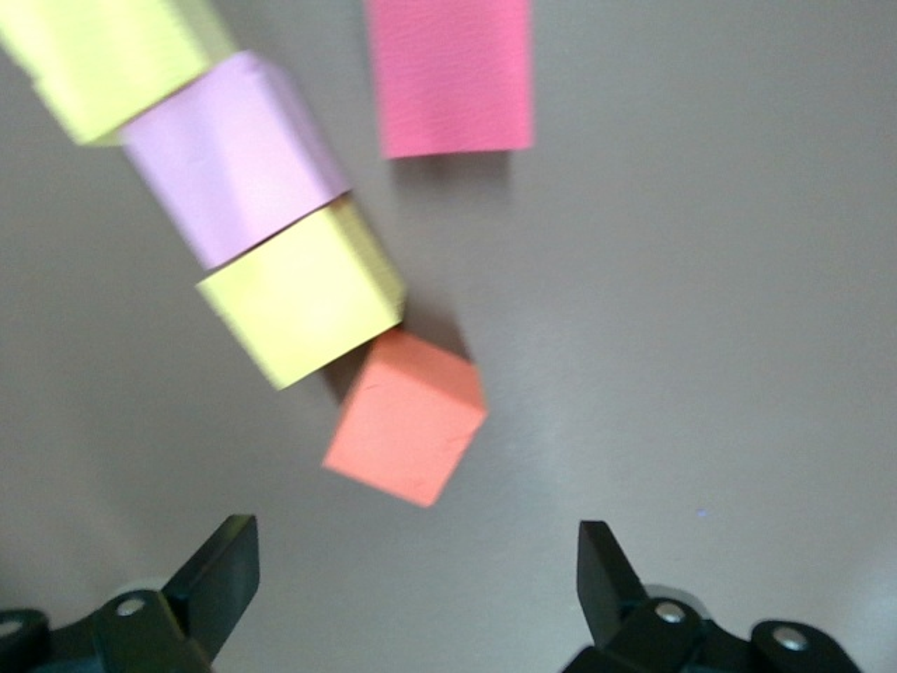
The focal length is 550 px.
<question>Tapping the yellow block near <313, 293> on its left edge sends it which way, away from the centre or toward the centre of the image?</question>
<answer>toward the centre</answer>
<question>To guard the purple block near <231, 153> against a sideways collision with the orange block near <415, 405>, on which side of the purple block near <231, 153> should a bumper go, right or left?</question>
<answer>right</answer>
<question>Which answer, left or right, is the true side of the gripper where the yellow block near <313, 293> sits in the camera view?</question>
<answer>left</answer>
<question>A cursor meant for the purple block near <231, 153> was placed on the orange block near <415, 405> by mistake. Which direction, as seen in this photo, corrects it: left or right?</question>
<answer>left</answer>
